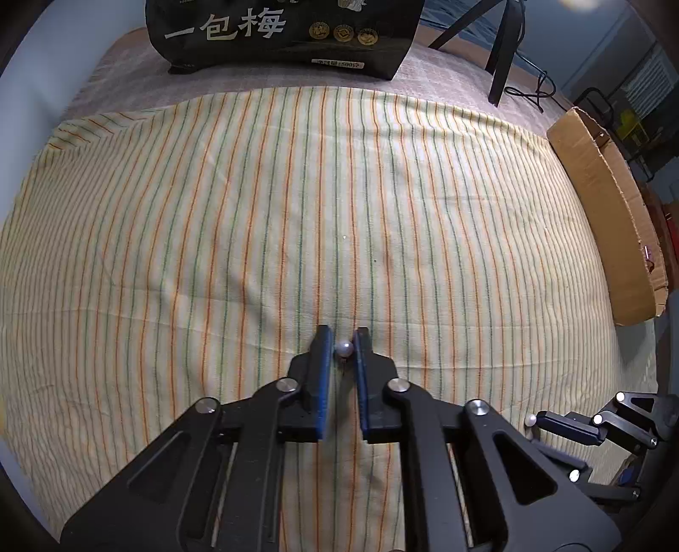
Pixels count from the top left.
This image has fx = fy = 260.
Query: How far is the surface at column 289, row 375 located from the surface at column 385, row 392 (cm)? Leave out the unit.
Result: 3
Query: How far off is the surface at column 343, row 364 from the surface at column 384, row 111 (cm)? Leave out the unit.
Result: 18
Query: Kindly provide the distance between the surface at column 289, row 239 and the surface at column 185, row 139. I need it in cm. Leave out the unit.
Result: 11
Query: I'm checking: the surface at column 509, row 176 further than 32 centimetres from the camera? (Y/N)
Result: N
Query: How far back from the lens is the surface at column 384, row 111 (cm)? Leave out the unit.
Result: 17
Query: ok so the surface at column 385, row 392 and the surface at column 185, row 139, which one is further away from the camera in this shot
Result: surface at column 185, row 139
